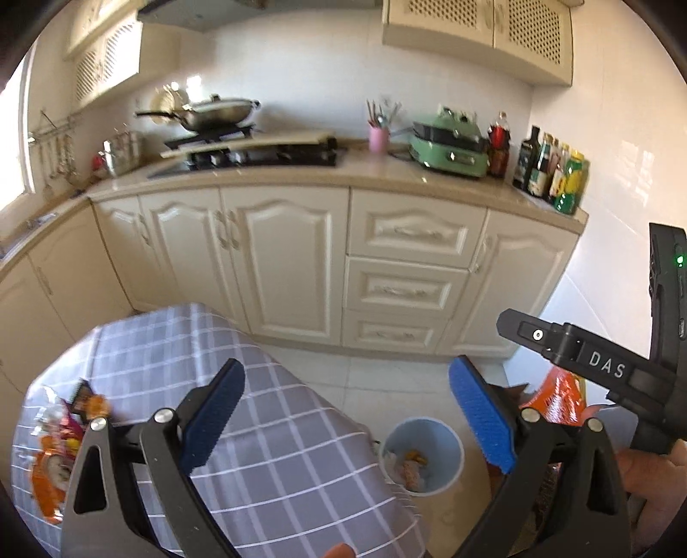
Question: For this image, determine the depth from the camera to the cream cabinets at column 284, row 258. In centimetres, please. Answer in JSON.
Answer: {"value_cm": 85.2}

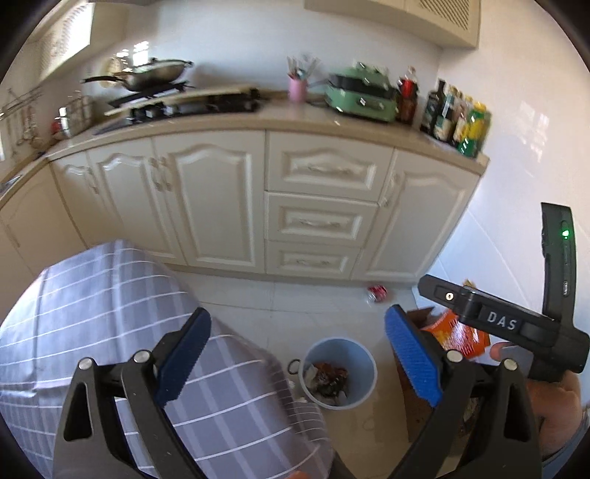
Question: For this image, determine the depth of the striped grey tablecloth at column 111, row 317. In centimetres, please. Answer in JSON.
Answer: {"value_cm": 20.1}

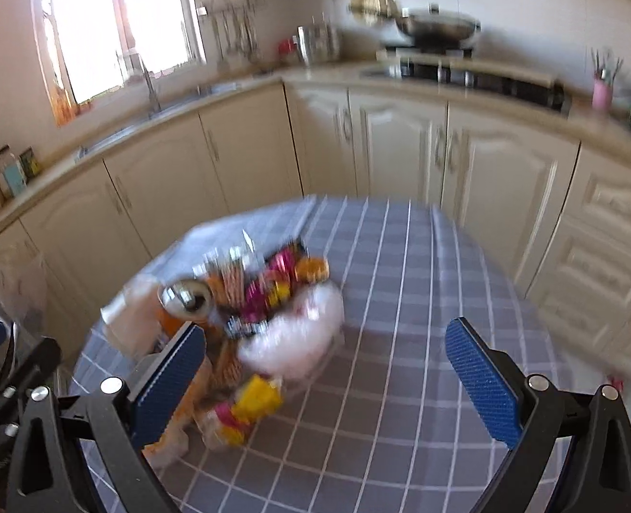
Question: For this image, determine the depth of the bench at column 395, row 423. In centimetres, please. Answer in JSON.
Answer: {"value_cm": 21.4}

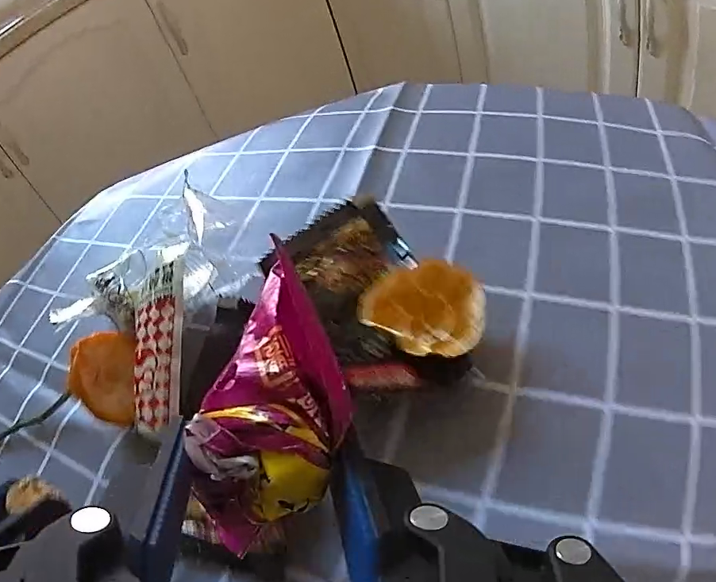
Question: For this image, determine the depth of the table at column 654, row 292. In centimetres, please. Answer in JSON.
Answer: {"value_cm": 16.0}

